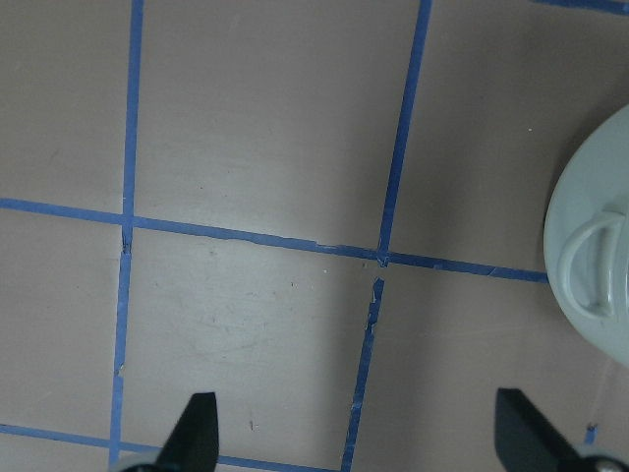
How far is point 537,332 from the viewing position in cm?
43.6

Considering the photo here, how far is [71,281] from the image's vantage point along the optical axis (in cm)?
43.5

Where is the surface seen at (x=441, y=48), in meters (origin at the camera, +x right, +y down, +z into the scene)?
(0.105, -0.160, 0.386)

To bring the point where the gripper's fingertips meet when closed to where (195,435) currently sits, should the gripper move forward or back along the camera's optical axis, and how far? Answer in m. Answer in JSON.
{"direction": "back", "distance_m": 0.039}

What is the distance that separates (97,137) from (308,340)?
0.881 ft

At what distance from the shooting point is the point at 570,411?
0.452 m

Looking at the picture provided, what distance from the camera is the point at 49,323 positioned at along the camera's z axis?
44.4 centimetres

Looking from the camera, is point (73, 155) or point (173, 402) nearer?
point (73, 155)

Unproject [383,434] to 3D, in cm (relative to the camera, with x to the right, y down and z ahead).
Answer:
(6.7, 19.9, 46.2)

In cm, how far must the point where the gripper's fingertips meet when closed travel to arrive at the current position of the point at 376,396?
31.3

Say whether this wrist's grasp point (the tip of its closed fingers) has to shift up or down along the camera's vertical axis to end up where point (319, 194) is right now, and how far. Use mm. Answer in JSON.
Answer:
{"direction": "up", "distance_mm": 97}

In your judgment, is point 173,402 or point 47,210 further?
point 173,402

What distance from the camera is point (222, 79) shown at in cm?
39.4

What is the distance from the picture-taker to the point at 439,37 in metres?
0.384

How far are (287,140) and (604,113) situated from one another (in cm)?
27.7

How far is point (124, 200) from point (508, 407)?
14.83 inches

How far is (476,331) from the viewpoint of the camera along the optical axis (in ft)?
1.434

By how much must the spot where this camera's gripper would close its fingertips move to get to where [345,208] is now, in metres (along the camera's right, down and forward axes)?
(0.013, -0.084, 0.255)

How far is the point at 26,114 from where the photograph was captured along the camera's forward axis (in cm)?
40.3

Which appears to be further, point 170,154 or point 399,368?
point 399,368

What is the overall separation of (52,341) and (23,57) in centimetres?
26.5

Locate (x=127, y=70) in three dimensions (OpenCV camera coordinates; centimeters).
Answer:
(-16.4, -14.5, 39.4)

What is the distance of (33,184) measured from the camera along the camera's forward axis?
0.416 meters

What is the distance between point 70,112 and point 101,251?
0.417ft

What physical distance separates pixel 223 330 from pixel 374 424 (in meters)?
0.179
